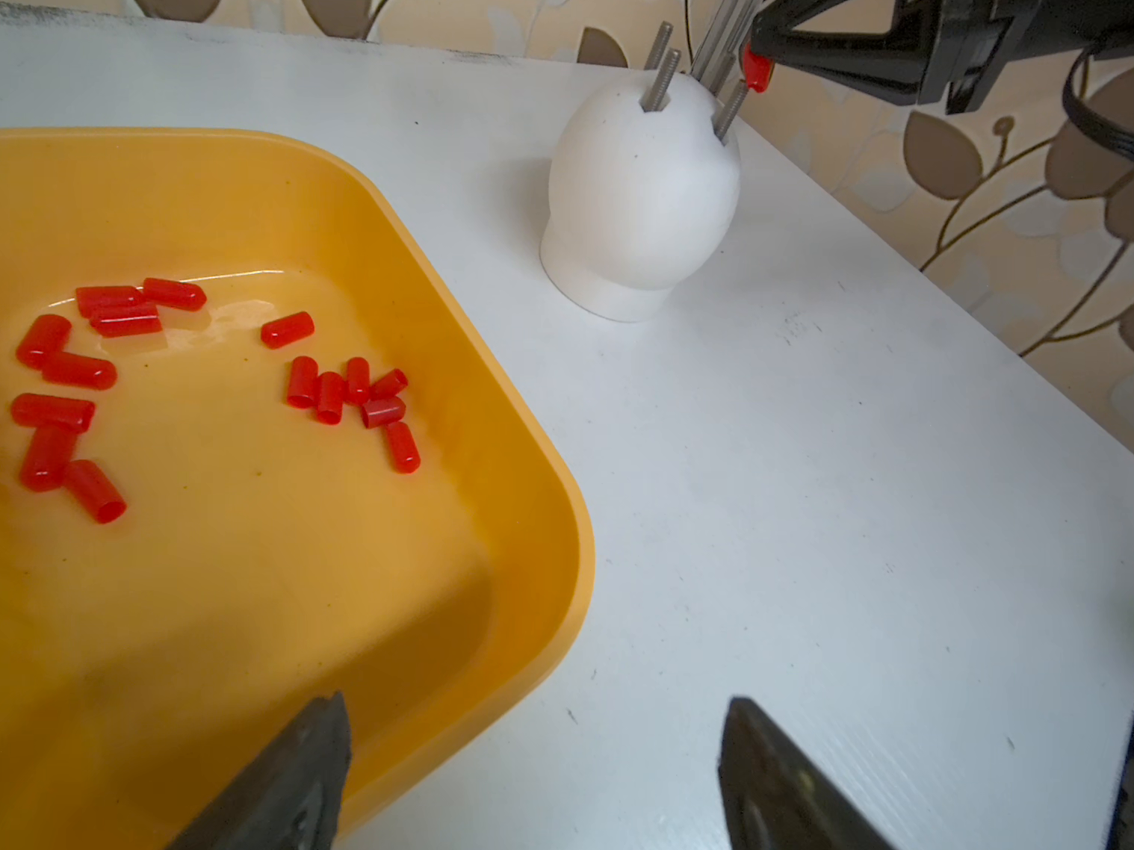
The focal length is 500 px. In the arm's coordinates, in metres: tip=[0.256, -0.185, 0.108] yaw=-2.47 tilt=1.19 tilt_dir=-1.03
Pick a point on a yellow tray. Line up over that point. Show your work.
Yellow tray: at (75, 667)
Spot straight below the gripper: (443, 793)
Error right in the image ≈ -0.118 m
Error up in the image ≈ 0.025 m
Image right, in the arm's axes = (cos(yaw), sin(yaw)) = (cos(-2.47), sin(-2.47)) = (-0.783, -0.622)
Image up, in the arm's axes = (-sin(yaw), cos(yaw)) = (0.622, -0.783)
Move = error right × image right + error up × image up = -0.118 × (-0.783, -0.622) + 0.025 × (0.622, -0.783) = (0.108, 0.054) m
Goal = tip + move = (0.256, -0.185) + (0.108, 0.054) = (0.364, -0.131) m
Distance to move = √(0.108² + 0.054²) = 0.121 m
Lined up to begin with (within 0.02 m)? 0.121 ≥ 0.02, so no
